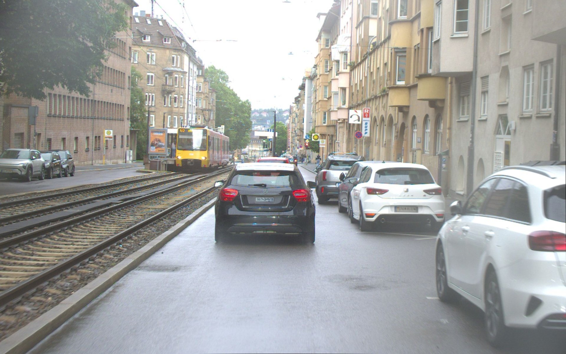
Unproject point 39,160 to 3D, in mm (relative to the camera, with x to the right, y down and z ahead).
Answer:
(-11752, -626, 49015)

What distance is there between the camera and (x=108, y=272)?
13.1 m

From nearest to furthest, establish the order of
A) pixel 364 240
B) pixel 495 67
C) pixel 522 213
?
pixel 522 213 → pixel 364 240 → pixel 495 67

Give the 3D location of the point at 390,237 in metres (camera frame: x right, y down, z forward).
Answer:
(2.21, 1.27, 20.39)

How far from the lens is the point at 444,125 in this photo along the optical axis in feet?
135

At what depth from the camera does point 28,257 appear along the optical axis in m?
15.4

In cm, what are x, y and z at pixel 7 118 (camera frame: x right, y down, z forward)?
(-1634, -324, 6041)

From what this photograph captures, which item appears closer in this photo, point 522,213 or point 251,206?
point 522,213

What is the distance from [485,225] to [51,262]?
25.3 ft

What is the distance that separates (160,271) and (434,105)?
32.0 m

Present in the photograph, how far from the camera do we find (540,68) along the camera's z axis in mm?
25913

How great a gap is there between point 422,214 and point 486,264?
11658 mm

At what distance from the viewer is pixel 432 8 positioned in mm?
39724

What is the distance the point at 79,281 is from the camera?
12.5 metres

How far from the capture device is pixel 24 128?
2553 inches

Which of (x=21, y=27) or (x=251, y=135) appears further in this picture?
(x=21, y=27)

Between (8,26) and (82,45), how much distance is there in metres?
3.66

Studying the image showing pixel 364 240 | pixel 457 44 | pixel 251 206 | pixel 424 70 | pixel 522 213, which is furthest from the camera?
pixel 424 70

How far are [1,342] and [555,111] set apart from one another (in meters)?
18.5

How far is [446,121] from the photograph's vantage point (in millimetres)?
41157

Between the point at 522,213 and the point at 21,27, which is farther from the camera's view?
the point at 21,27

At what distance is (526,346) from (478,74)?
26855 millimetres

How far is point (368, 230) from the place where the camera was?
68.6ft
